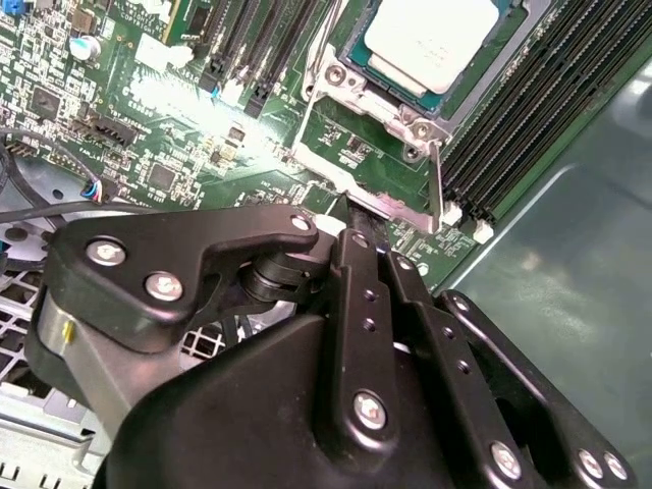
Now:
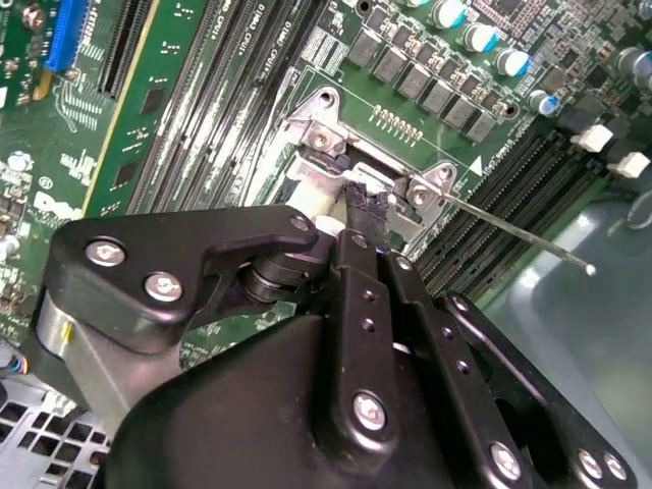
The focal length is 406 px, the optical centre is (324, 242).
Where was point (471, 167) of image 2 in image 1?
out of view
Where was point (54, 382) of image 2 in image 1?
on the gripper
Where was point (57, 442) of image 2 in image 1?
hidden
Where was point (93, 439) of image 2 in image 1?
hidden
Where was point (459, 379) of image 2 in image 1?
on the gripper
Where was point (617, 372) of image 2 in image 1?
out of view
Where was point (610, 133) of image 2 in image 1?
out of view
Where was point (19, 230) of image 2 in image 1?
[103, 30]
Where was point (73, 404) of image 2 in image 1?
hidden
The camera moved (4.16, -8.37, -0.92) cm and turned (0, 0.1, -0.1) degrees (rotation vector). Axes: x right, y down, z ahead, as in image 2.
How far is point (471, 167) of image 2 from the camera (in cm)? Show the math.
Same point in image 1: out of view, so can't triangulate
Estimated depth ≈ 16.2 cm
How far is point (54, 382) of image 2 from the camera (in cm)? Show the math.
Same point in image 1: it moves with the camera, so can't triangulate
Estimated depth ≈ 7.9 cm
